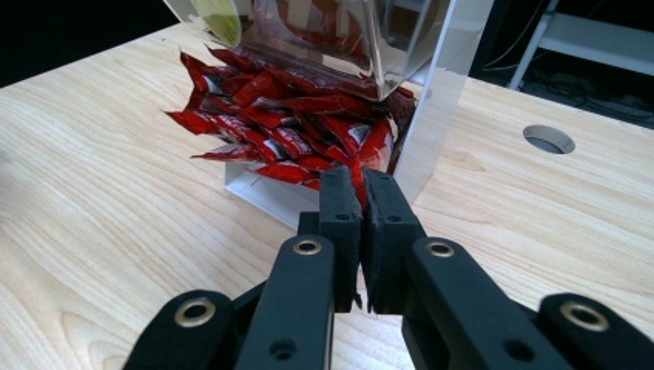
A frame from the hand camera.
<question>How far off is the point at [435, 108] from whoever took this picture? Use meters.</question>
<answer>About 0.199 m</answer>
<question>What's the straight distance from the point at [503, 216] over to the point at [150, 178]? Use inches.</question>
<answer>About 11.7 in</answer>
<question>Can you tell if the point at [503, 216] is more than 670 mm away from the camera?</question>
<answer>No</answer>
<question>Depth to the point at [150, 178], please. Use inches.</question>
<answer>About 11.4 in</answer>
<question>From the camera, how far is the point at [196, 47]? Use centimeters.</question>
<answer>About 48.0 cm</answer>
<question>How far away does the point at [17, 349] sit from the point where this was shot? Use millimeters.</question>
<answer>About 191 mm</answer>
